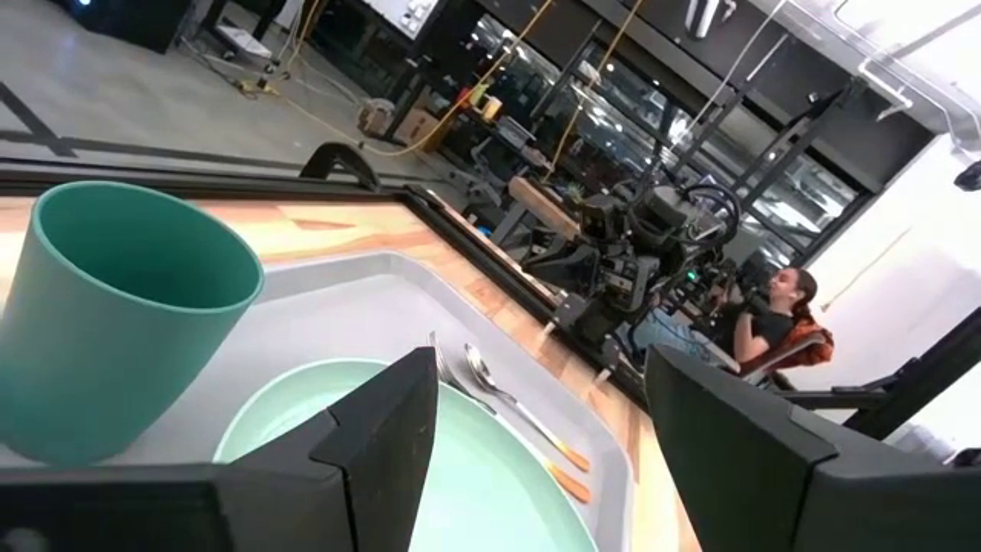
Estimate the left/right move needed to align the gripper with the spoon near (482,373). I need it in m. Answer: 0.024 metres left
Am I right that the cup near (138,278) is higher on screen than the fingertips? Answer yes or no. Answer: yes
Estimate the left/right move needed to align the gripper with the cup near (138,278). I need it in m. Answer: 0.173 metres left
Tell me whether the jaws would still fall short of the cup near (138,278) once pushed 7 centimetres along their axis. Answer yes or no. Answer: yes
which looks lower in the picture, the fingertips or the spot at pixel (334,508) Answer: the spot at pixel (334,508)
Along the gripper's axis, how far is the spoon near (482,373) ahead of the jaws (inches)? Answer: 13.1 inches
